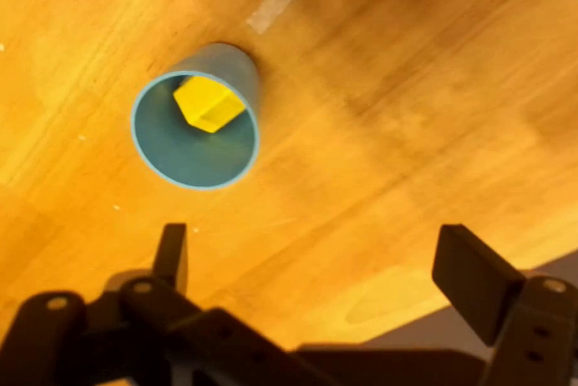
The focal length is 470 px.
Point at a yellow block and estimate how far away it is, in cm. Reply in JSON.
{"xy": [212, 106], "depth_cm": 31.6}
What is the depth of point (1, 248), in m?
0.493
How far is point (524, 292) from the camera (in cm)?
11.4
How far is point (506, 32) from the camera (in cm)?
29.0
